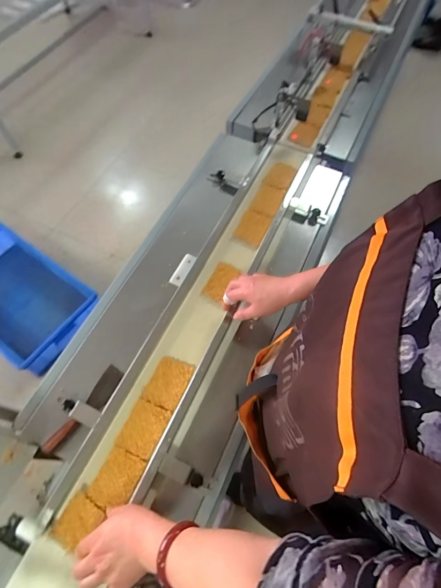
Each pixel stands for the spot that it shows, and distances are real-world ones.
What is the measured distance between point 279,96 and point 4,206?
5.664 feet

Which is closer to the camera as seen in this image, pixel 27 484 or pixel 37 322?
pixel 27 484

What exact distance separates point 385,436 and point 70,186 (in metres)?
2.245

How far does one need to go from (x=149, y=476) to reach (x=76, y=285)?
1.111 meters

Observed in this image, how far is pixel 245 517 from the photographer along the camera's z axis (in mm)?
1089

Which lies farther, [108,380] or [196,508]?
[108,380]

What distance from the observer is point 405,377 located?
0.693 ft

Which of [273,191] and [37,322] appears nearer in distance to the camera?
[273,191]

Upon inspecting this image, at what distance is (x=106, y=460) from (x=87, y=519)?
0.287ft

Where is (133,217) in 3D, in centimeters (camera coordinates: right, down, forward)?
(-48.7, -43.3, 190.7)

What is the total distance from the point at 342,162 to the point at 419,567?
94.2 cm

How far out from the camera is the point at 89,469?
578 millimetres

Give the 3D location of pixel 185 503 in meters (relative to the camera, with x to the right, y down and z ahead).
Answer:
(-0.060, 0.360, 0.583)

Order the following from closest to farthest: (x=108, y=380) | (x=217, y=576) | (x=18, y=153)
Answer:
1. (x=217, y=576)
2. (x=108, y=380)
3. (x=18, y=153)

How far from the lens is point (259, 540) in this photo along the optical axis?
34.8 centimetres

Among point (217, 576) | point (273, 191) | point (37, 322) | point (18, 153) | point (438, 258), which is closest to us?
point (438, 258)

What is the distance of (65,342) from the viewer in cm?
131.6

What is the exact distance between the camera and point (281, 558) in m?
0.294

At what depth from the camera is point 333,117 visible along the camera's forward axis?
0.995 m

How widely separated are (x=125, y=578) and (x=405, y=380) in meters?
0.464

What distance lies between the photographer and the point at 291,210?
0.844m

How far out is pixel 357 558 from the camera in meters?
0.243

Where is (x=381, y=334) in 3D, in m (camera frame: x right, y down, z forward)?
(0.114, 0.029, 0.240)
